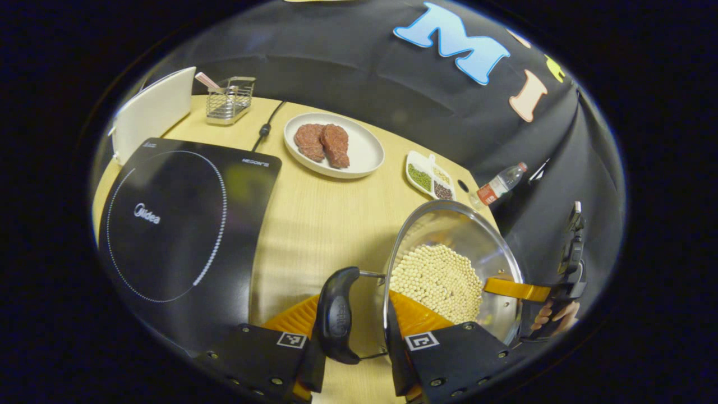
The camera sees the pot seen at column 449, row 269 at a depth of 0.22 m.
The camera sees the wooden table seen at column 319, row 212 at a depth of 0.22 m.
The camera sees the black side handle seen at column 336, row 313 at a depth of 0.09 m.
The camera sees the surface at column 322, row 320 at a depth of 0.08 m.
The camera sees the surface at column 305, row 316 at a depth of 0.09 m.
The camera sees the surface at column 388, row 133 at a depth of 0.46 m.
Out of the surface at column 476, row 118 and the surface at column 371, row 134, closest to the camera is the surface at column 371, row 134.
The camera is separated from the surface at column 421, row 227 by 0.21 m.
